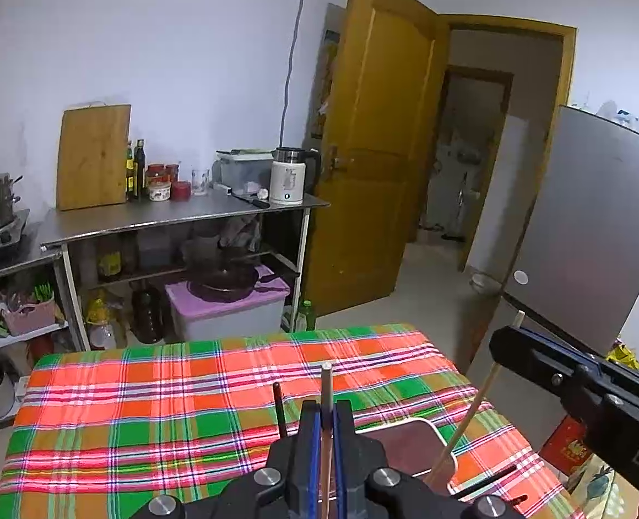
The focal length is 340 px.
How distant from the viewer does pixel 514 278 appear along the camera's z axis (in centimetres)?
112.3

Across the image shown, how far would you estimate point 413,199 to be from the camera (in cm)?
212.3

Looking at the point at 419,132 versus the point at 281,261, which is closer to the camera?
the point at 281,261

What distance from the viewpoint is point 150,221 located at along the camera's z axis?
1084 mm

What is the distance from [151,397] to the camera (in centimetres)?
42.0

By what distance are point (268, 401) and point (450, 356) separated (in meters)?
1.62

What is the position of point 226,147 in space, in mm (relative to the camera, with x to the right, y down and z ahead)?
(-460, -570, 1590)

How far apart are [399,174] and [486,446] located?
173.1 cm

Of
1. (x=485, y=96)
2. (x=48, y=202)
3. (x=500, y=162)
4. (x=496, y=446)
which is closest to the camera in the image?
(x=496, y=446)

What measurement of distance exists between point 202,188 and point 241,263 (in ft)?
1.35

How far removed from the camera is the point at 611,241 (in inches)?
31.72

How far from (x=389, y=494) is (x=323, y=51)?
6.650ft

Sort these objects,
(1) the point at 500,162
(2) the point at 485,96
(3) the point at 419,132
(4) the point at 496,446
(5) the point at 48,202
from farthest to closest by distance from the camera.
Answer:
1. (2) the point at 485,96
2. (1) the point at 500,162
3. (3) the point at 419,132
4. (5) the point at 48,202
5. (4) the point at 496,446

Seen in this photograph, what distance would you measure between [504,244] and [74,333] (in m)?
3.10

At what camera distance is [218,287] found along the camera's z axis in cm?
141.8

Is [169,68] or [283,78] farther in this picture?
[283,78]

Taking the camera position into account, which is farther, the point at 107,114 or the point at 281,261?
the point at 281,261

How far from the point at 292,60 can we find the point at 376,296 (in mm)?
1581

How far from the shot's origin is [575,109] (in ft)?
2.73

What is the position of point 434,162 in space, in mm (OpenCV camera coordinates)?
(1243, -1110, 3488)

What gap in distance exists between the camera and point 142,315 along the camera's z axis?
149.7 centimetres

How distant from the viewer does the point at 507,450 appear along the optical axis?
0.38 m

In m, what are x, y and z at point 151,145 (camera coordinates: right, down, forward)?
(-0.757, -0.550, 1.356)
